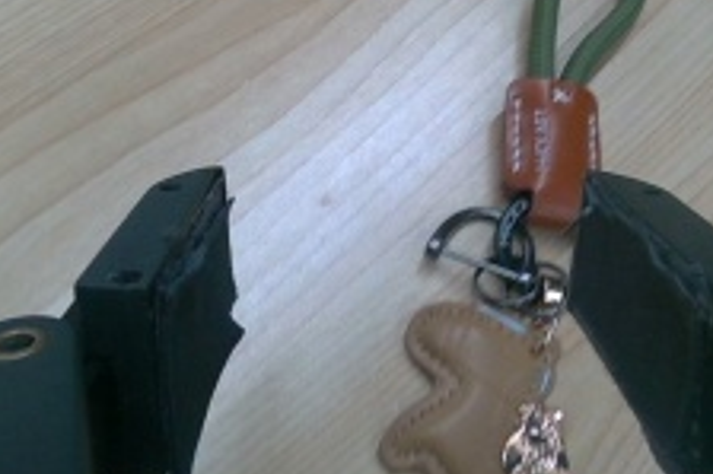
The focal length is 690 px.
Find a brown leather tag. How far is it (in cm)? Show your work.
Location: (549, 157)
Opposite edges: (504, 154), (600, 154)
Apparent size = 600 - 504 = 96 px
Actual size ≈ 2.5 cm
Distance from the camera = focal length × actual size / apparent size = 690 × 2.5 / 96 = 18.0 cm
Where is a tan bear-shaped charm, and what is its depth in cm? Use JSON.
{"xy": [450, 440], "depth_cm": 14.9}
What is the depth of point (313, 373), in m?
0.156
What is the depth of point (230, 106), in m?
0.180
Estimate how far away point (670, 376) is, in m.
0.084
